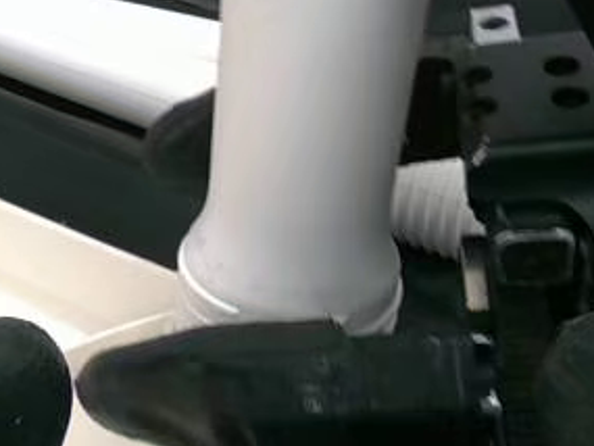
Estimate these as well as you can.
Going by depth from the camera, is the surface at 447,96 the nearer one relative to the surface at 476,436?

no

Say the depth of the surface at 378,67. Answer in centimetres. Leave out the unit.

15.8

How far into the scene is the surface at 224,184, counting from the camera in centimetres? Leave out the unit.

17.6

